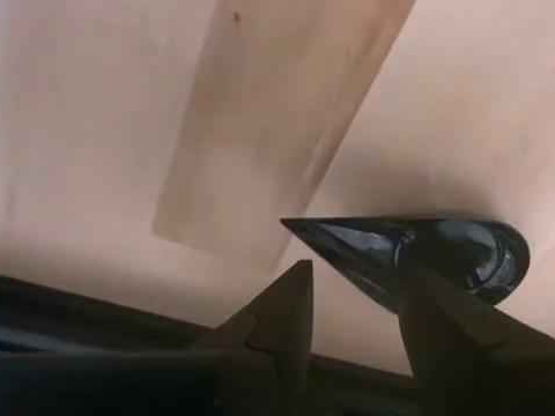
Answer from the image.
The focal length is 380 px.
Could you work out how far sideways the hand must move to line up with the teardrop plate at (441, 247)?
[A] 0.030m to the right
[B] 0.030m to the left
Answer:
[A]
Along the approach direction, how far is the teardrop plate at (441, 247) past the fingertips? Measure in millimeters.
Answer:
18mm.
